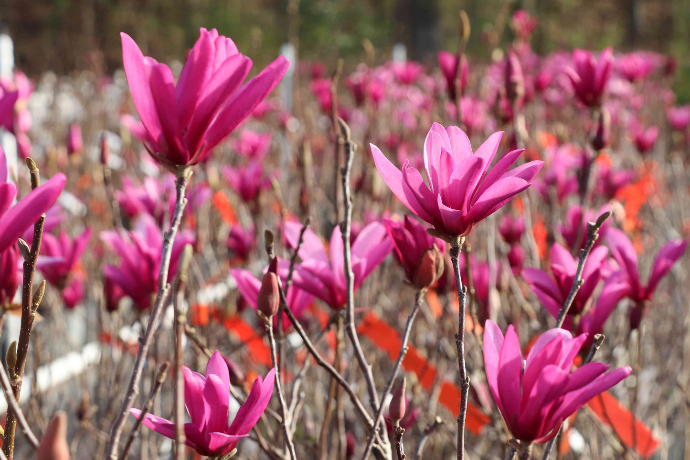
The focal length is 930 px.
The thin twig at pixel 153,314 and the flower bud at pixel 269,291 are 0.118 metres apart.
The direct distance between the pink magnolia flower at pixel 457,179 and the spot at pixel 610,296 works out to 0.202 metres.
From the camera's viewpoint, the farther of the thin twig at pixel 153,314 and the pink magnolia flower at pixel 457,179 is the pink magnolia flower.
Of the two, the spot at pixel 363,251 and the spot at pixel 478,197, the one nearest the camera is the spot at pixel 478,197.
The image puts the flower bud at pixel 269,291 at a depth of 0.620 metres.
